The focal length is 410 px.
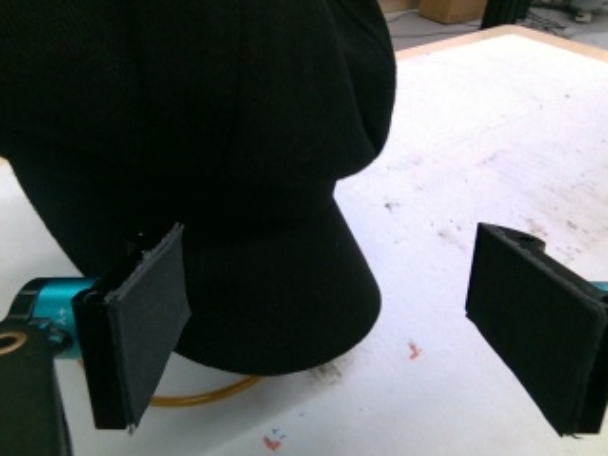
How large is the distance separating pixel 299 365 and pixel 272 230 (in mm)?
60

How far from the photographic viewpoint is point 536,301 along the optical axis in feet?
0.268

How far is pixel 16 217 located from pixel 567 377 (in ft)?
1.294

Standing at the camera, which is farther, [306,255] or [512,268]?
[306,255]

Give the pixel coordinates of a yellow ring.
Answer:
(204,392)

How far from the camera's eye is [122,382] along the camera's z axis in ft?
0.227

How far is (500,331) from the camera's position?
94 mm

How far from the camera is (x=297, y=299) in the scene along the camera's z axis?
0.560ft

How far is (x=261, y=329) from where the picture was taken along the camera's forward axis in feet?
0.542

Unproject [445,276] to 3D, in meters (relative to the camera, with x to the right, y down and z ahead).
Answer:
(0.100, 0.034, 0.296)

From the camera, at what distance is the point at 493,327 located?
0.097 metres

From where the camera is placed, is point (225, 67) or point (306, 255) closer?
point (225, 67)

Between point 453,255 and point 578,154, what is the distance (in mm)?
217

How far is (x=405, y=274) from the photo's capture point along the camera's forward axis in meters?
0.296

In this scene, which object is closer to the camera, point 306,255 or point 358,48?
point 358,48

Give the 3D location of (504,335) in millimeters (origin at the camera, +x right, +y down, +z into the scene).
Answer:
(44, 24, 93)

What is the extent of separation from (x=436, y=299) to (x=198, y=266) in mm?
187

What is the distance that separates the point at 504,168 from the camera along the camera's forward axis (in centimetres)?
39.9
